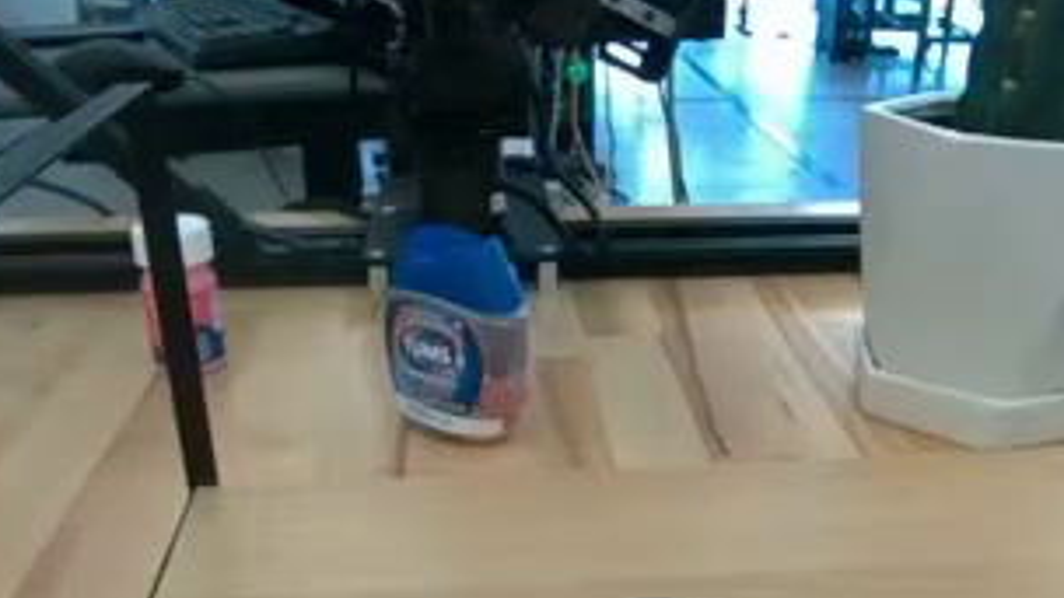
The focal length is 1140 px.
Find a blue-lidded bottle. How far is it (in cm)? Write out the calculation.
Location: (456, 285)
Endpoints: (458, 229), (458, 435)
Size in pixels = 435 - 229 = 206 px
True size ≈ 9.3 cm
Depth = focal length * true size / size in pixels = 1140 * 9.3 / 206 = 51.5 cm
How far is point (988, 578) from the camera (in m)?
0.35
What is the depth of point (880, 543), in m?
0.36
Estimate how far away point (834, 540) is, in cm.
36.4
